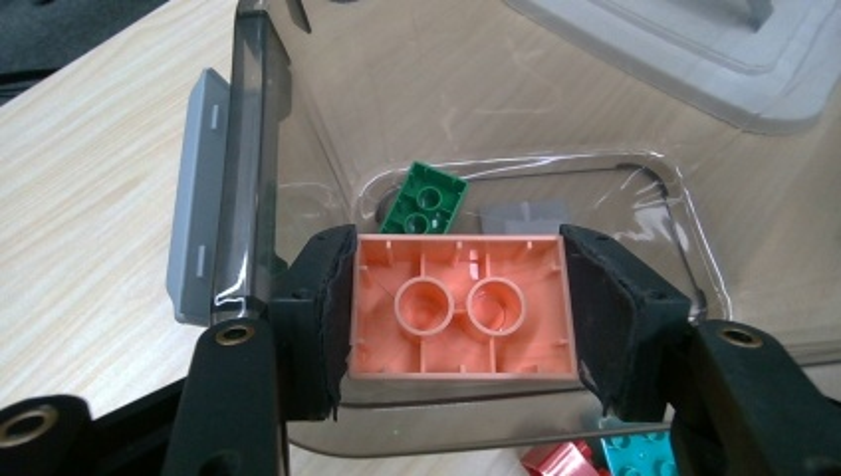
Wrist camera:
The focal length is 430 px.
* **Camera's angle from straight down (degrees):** 22°
